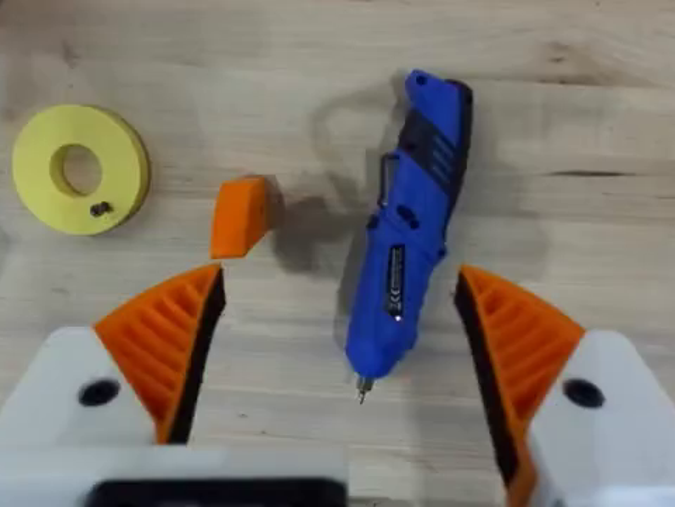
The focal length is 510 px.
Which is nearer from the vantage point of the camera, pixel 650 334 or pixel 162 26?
pixel 162 26

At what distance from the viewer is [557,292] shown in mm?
380

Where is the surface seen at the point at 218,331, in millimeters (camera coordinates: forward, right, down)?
(386, -90, 59)

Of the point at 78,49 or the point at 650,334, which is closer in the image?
the point at 78,49

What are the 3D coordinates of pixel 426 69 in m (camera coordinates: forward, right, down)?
(0.346, 0.060, -0.124)

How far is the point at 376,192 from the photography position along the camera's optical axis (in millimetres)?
365

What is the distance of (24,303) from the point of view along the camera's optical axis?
38.5cm

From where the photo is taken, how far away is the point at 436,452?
41.1 cm

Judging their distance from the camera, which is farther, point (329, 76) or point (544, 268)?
point (544, 268)

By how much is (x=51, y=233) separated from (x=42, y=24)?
144 millimetres

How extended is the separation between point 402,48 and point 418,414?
27.0 cm

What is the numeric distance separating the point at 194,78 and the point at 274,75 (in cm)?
5.5

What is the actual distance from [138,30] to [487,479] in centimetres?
42.4

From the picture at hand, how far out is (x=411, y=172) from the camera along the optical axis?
0.326 m

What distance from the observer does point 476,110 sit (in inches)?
13.84

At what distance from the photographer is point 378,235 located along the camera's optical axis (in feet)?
1.094

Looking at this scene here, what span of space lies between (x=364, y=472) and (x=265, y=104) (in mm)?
294

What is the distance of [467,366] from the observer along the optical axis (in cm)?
39.3

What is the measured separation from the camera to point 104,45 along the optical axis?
1.127ft

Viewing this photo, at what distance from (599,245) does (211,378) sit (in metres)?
0.304

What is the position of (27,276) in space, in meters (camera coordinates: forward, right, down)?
(0.380, -0.232, 0.017)
